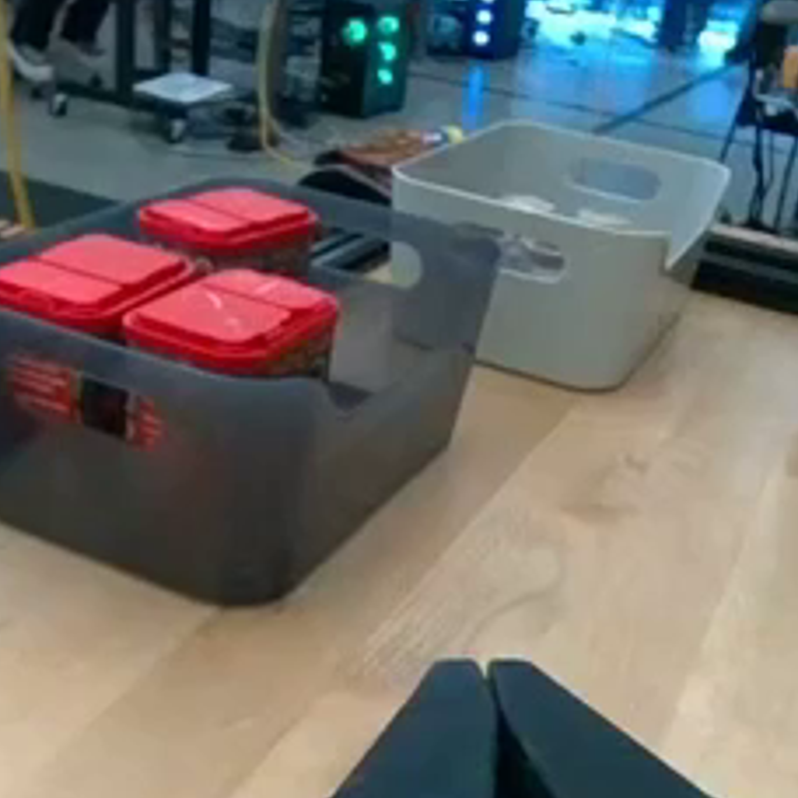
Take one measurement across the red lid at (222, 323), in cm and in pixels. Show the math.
Physical size: about 6.4 cm
Opposite edges: (124, 323), (330, 323)
Size in the image = 330 - 124 = 206 px
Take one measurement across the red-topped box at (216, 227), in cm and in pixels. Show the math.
Physical size: about 7.2 cm
Opposite edges: (137, 220), (315, 236)
Size in the image = sqrt((315 - 137)^2 + (236 - 220)^2) = 179 px
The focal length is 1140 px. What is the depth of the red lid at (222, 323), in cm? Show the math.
Depth = focal length * physical size / size in the image = 1140 * 6.4 / 206 = 35.4 cm
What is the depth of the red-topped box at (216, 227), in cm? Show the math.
Depth = focal length * physical size / size in the image = 1140 * 7.2 / 179 = 45.9 cm
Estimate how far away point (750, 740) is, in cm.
32.6
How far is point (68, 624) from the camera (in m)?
0.335
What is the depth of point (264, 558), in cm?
35.6
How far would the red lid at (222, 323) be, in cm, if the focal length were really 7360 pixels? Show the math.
Depth = focal length * physical size / size in the image = 7360 * 6.4 / 206 = 228.7 cm
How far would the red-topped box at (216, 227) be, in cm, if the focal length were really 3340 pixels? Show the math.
Depth = focal length * physical size / size in the image = 3340 * 7.2 / 179 = 134.3 cm
